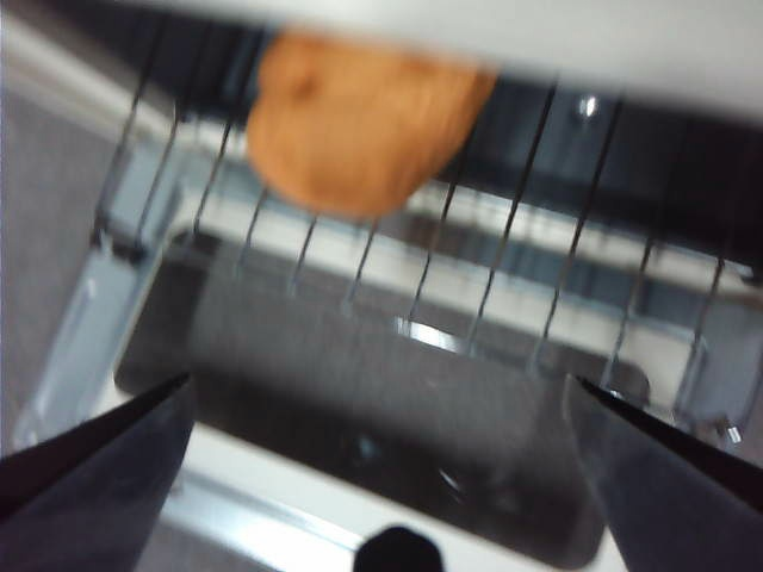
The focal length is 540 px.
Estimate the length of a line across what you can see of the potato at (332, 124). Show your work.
True span ≈ 6.0 cm
Endpoints: (252, 107), (458, 151)
Apparent span = √((458 − 252)² + (151 − 107)²) = 211 px
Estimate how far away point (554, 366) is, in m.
0.257
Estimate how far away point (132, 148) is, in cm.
28.8
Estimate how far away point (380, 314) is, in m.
0.274
